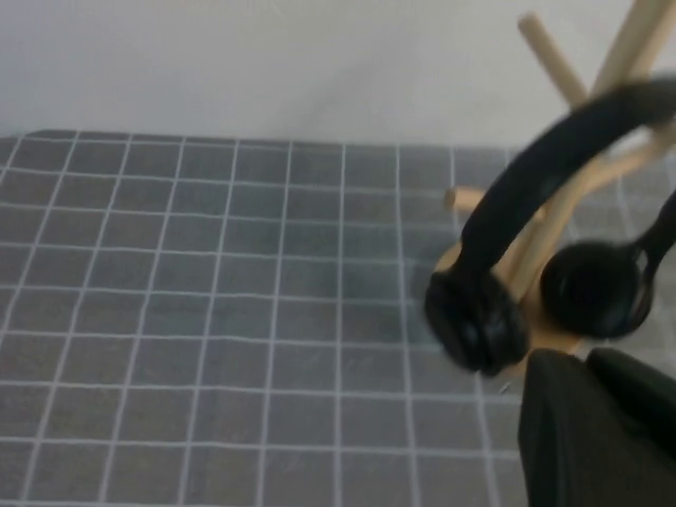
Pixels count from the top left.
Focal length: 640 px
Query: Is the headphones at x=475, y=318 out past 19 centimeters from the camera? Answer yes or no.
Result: yes
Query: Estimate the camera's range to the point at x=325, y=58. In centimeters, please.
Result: 52.2 centimeters
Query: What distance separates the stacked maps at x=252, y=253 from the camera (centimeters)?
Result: no stacked maps visible
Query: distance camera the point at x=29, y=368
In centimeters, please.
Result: 45.5 centimeters
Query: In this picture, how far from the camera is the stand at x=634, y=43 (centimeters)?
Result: 28.4 centimeters
